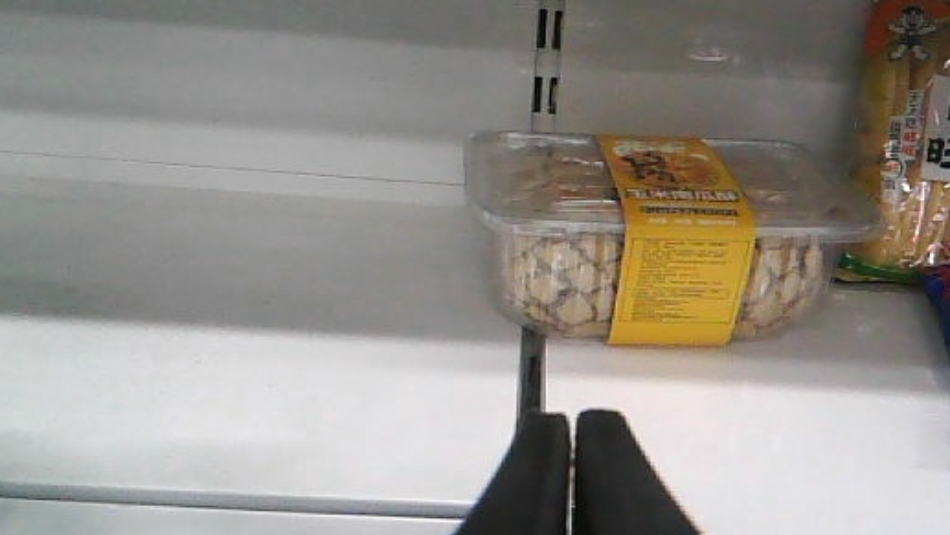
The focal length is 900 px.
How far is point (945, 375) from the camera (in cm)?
52.2
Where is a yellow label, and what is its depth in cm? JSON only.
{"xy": [688, 210], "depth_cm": 48.2}
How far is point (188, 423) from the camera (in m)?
0.437
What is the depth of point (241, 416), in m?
0.444
